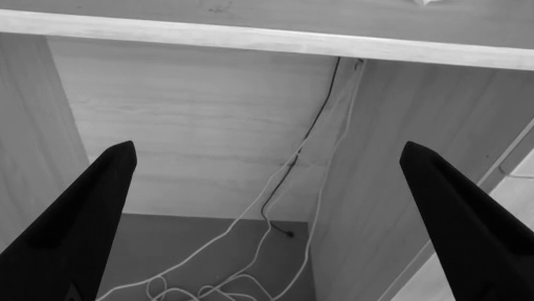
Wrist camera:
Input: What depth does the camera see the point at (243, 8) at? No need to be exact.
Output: 30cm
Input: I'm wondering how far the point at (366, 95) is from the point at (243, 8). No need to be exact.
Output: 57cm
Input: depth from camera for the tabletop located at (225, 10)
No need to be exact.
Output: 29cm
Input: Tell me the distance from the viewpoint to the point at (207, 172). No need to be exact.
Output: 109cm
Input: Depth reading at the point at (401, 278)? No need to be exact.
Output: 61cm
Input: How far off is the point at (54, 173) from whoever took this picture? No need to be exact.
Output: 84cm
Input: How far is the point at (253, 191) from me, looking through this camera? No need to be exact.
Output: 116cm
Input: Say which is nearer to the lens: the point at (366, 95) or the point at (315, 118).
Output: the point at (366, 95)
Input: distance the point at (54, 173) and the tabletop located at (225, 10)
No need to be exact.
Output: 76cm
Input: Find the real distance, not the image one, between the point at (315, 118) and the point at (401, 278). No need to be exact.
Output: 47cm
